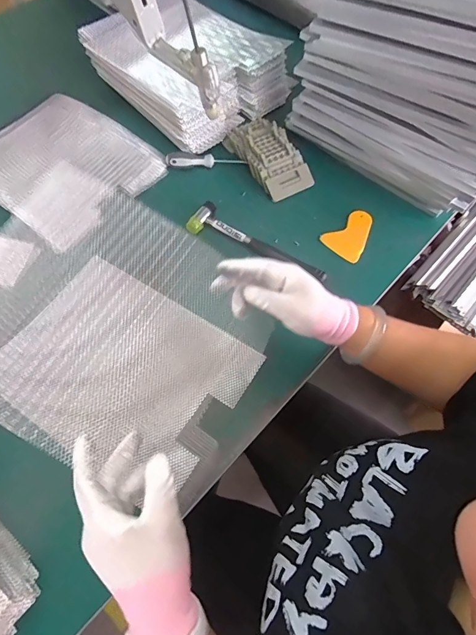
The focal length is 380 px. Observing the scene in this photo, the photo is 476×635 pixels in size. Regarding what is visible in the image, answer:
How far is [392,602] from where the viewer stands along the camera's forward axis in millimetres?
483

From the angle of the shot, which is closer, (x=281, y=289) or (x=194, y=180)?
(x=281, y=289)

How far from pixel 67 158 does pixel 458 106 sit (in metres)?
0.631

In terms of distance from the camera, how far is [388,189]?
26.56 inches

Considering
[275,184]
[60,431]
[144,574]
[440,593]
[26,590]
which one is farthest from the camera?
[275,184]

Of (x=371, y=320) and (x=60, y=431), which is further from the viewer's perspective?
(x=371, y=320)

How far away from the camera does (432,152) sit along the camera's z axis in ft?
1.919

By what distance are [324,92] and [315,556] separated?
2.157 feet

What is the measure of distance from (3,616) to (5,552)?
61 mm

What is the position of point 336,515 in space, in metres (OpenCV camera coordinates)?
(0.087, 0.176, 0.338)

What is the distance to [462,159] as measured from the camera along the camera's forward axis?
56.5 centimetres

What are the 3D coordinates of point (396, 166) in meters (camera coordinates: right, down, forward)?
(0.255, -0.244, 0.619)

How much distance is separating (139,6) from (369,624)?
67.9 centimetres

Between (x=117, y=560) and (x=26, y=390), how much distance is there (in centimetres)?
16.3

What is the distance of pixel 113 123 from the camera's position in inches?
28.16

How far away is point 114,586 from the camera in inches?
11.63

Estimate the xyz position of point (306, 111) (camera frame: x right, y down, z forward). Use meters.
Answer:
(0.119, -0.362, 0.666)

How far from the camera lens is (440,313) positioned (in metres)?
0.751

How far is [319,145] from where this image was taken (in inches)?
27.51

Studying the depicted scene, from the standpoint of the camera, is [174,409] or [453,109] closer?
[174,409]

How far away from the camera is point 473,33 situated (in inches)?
16.69

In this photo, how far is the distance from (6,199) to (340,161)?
23.50 inches

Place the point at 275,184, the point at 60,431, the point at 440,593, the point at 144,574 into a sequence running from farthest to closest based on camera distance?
1. the point at 275,184
2. the point at 440,593
3. the point at 60,431
4. the point at 144,574
